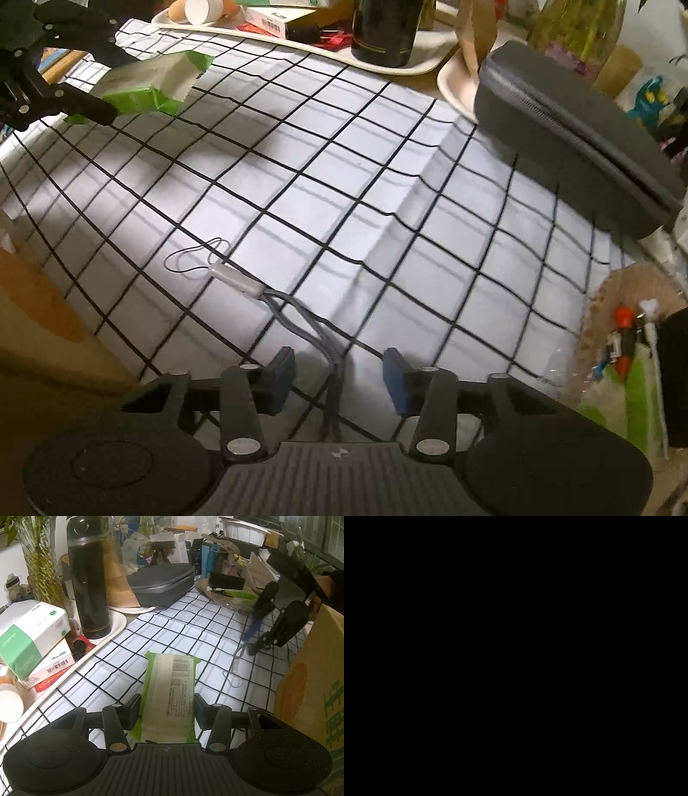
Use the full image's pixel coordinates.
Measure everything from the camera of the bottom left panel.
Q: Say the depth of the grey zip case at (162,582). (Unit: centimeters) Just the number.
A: 34.7
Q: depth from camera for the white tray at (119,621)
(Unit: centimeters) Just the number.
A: 34.8
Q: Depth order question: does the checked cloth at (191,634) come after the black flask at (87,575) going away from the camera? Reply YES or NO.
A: YES
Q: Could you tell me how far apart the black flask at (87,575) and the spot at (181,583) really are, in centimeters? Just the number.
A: 24.1
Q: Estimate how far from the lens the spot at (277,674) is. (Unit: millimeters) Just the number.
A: 270
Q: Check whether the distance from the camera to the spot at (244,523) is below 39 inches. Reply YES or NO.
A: YES
